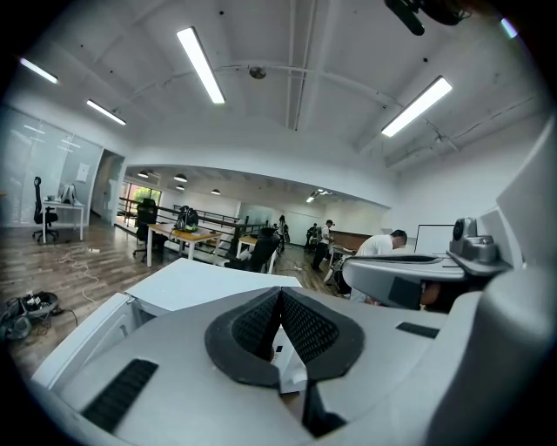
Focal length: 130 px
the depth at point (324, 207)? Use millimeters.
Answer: ~4664 mm
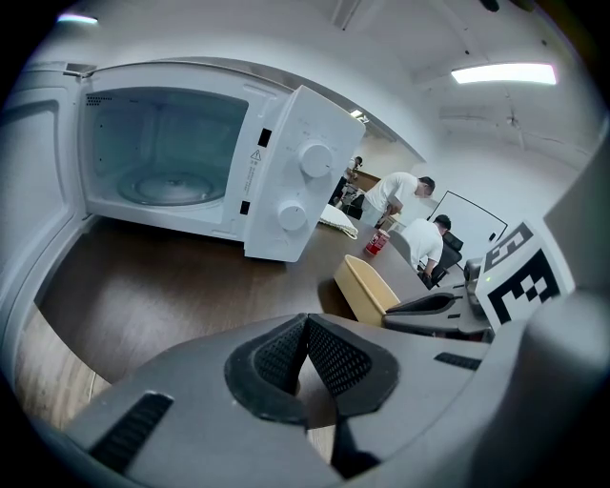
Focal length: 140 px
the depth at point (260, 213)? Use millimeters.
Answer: ~182 mm
